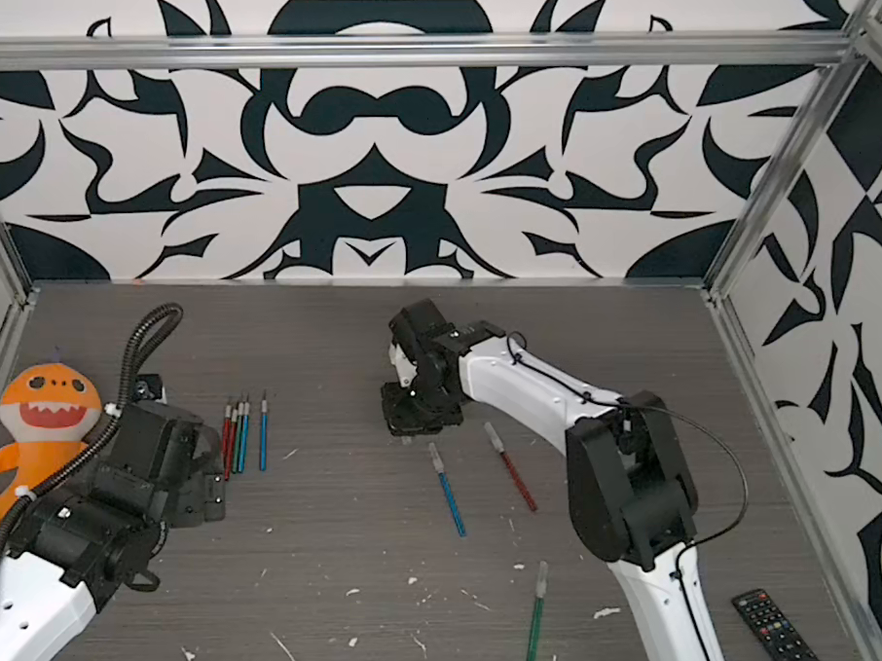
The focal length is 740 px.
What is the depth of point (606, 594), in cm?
67.4
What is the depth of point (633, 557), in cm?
62.7
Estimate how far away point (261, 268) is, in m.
1.244
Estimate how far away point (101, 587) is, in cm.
51.9
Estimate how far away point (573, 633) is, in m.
0.870
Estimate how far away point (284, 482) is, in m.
1.013
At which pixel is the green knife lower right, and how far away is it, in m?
(541, 586), 0.902 m
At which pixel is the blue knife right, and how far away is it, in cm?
(453, 505), 98.6 cm
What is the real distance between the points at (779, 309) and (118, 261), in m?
1.046
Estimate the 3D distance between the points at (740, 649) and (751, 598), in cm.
6.2
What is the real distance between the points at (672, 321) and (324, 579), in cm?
73.3
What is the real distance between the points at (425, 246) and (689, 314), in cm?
45.4
